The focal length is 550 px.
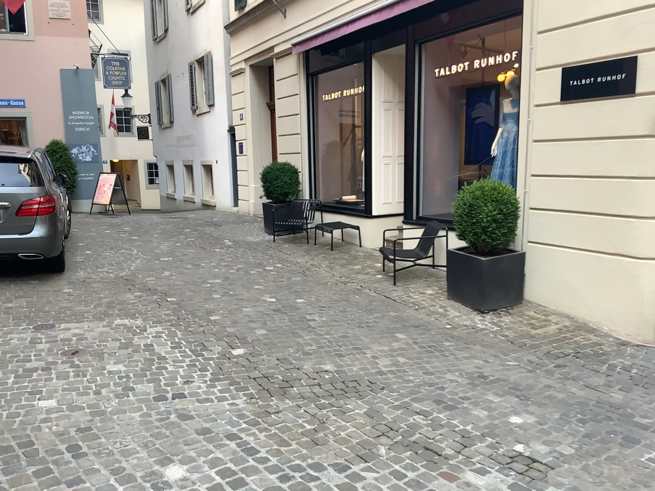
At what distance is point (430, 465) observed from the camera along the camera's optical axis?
9.36ft

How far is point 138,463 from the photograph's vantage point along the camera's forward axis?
2678 mm

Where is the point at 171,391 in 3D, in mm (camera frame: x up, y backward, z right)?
(-949, -3562, -981)

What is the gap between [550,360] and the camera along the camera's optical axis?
4.82m

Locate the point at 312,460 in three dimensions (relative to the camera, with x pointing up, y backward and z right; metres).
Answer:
(-1.10, -2.80, -0.05)

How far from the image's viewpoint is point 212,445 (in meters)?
2.89

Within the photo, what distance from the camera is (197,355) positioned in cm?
427

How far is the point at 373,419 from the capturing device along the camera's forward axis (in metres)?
3.35

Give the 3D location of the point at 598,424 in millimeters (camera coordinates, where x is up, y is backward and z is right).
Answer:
(-1154, -3527, 1785)

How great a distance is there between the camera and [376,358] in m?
4.51

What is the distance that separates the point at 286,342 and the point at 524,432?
6.89 ft

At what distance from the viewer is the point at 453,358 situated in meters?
4.66

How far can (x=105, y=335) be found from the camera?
4617mm

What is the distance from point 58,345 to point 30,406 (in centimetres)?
118
